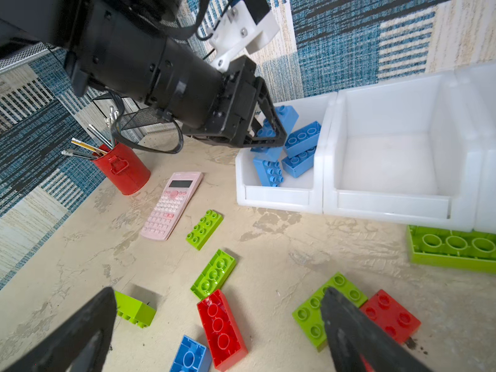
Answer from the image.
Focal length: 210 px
Aligning the fingers with the red lego at [222, 325], as seen in the wrist camera, takes a vertical move of 144 millimetres down.
Distance from the fingertips to the pink calculator: 332 millimetres.
In the left-right direction, the green lego at [460, 251] is displaced from the claw by 214 millimetres to the right.
